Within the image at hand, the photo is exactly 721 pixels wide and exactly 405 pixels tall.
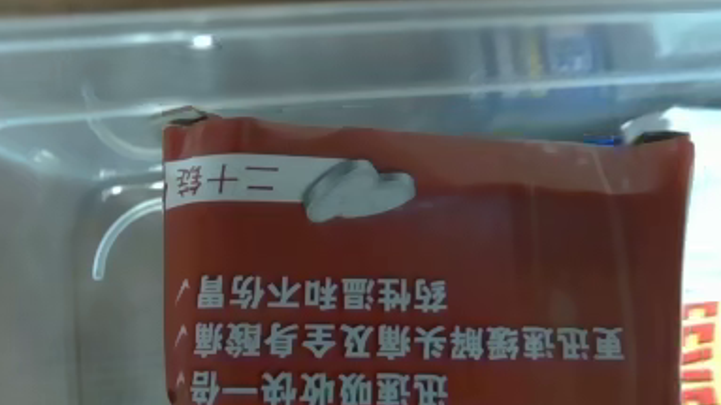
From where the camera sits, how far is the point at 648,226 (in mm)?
71

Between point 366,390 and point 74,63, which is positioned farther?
point 74,63

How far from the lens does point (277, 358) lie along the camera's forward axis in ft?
0.214

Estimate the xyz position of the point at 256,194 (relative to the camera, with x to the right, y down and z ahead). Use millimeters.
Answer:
(-11, -1, 70)

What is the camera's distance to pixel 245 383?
6.5cm

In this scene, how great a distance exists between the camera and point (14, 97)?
0.192 meters

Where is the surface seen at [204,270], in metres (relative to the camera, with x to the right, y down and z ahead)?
(-0.017, 0.007, 0.068)

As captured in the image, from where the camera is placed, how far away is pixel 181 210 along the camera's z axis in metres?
0.071

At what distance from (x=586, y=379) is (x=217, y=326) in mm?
41

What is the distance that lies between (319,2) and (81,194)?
9.5cm

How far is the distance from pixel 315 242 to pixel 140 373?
13.9 cm

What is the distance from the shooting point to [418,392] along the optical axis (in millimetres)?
65

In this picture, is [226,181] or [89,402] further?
[89,402]

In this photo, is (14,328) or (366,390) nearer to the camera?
(366,390)

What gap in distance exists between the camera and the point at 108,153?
0.630 feet

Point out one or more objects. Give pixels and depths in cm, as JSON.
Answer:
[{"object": "red box", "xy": [422, 334], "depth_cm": 6.6}]

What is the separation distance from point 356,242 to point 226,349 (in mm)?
18

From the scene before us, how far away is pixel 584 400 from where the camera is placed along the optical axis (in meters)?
0.065
